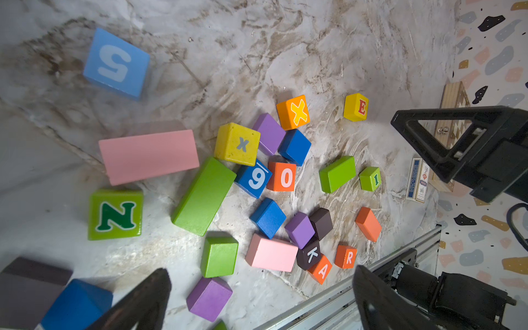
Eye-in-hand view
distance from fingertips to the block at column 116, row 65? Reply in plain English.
Distance is 151 mm.
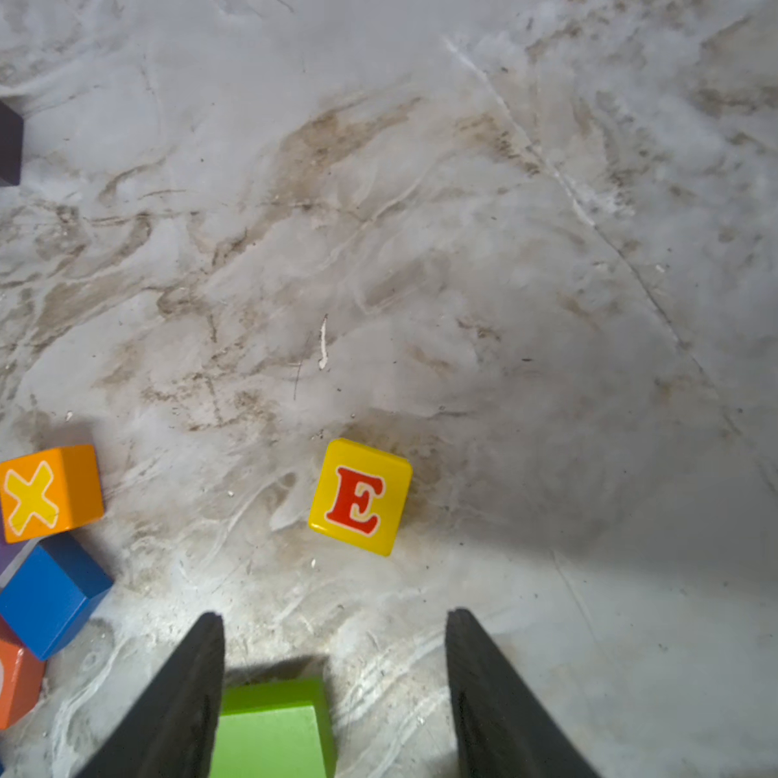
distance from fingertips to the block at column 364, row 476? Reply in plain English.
Distance is 52 mm.
